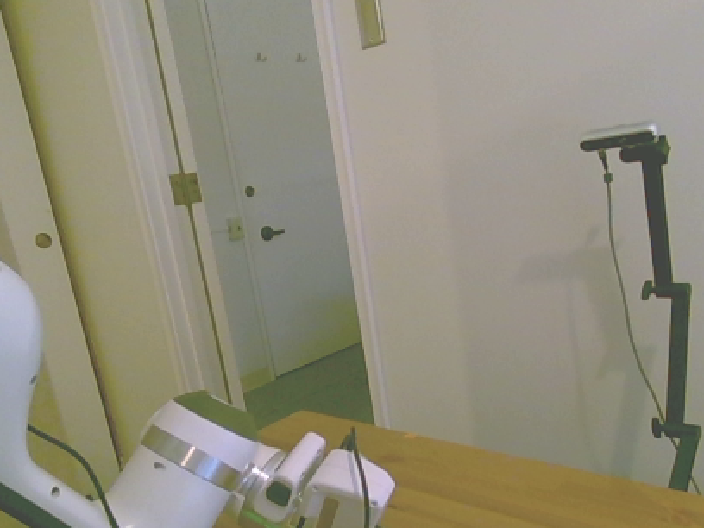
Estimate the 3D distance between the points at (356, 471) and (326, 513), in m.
0.063
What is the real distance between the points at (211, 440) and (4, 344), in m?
0.190
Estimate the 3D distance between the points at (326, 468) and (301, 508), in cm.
5.2
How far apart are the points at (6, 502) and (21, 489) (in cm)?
1.3
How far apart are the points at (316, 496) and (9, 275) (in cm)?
32.2
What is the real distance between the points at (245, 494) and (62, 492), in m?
0.184
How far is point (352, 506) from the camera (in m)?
0.631
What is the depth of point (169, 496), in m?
0.575
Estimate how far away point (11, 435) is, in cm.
47.8
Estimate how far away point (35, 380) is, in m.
0.487
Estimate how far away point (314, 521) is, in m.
0.676
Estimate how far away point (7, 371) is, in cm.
46.1
